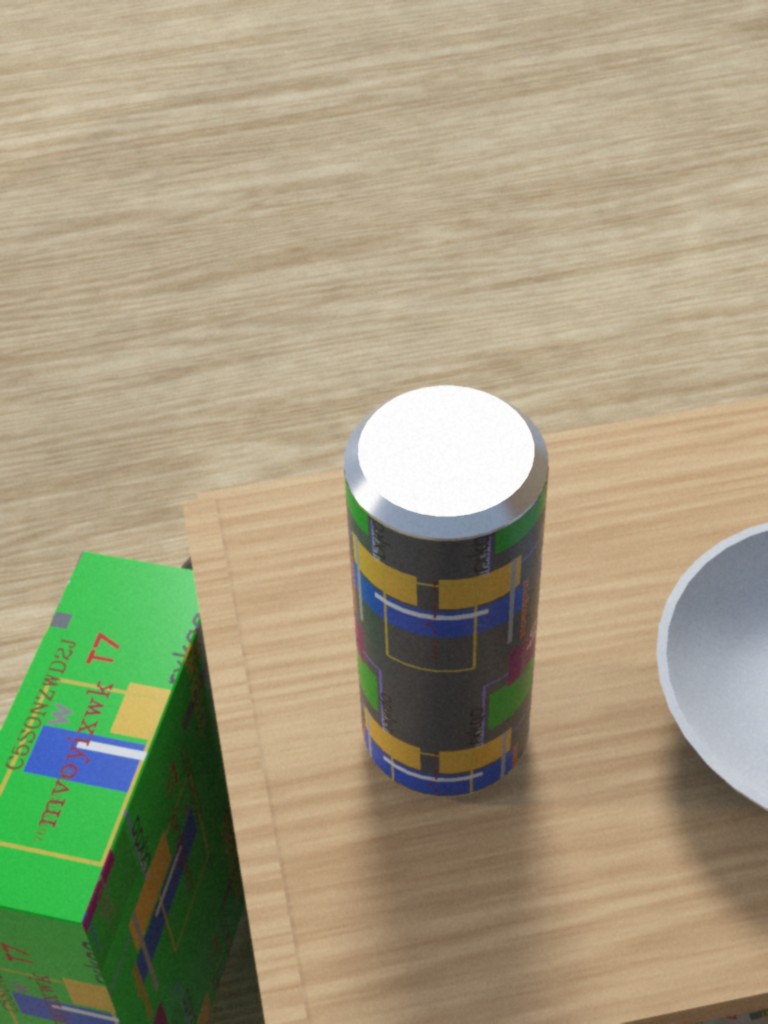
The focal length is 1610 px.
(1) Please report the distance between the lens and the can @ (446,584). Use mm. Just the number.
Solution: 414
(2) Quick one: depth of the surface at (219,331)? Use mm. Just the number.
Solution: 1960
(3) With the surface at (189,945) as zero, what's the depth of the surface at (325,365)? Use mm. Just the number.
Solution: 1213
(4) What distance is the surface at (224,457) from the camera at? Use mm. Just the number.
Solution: 1825
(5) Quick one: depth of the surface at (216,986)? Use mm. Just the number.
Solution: 767
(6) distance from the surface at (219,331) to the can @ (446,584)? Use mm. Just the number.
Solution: 1579
